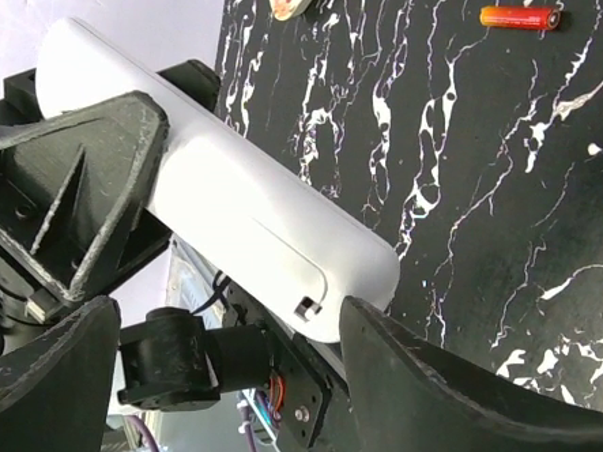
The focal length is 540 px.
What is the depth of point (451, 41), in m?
0.330
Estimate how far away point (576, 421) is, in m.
0.064
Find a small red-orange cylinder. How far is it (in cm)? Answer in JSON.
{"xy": [517, 15], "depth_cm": 27.8}
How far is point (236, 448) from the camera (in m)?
0.627
